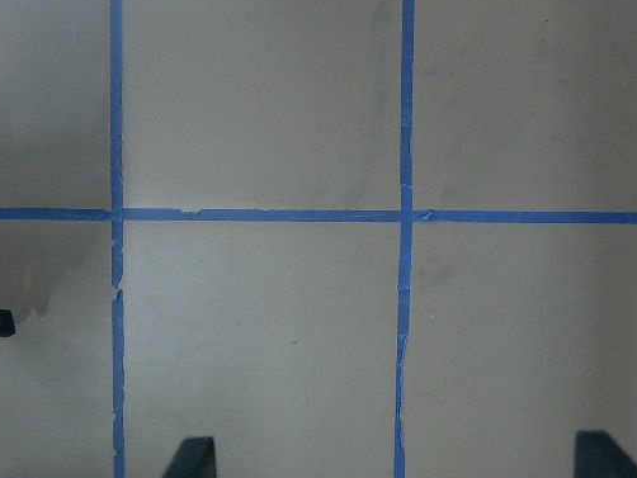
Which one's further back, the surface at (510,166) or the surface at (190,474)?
surface at (510,166)
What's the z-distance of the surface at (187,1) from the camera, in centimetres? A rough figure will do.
49
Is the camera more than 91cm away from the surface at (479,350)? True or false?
False
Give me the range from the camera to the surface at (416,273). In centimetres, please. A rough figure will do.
50
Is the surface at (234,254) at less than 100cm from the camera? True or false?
True
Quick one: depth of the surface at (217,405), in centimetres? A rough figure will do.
51
